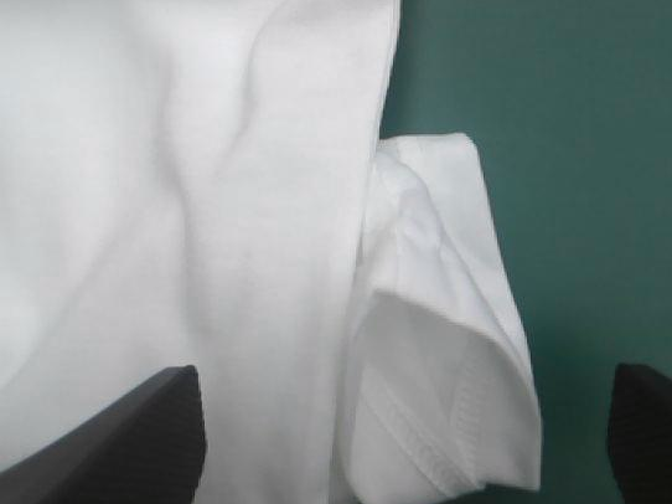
Question: Find the left/right offset of the white cloth at pixel 205,102 relative to the tips of the gripper. Reply in plain English.
Answer: The left-right offset of the white cloth at pixel 205,102 with respect to the end effector is 56 millimeters to the left.

Question: distance camera the white cloth at pixel 205,102
Reply in plain English.
Answer: From the viewpoint of this photo, the white cloth at pixel 205,102 is 177 millimeters away.

Question: Estimate the vertical offset, in the gripper frame, from the end-effector axis to the white cloth at pixel 205,102. Reply in plain English.
Answer: For the arm to point straight at the white cloth at pixel 205,102, its up/down shift in the gripper's own frame is 50 millimeters up.

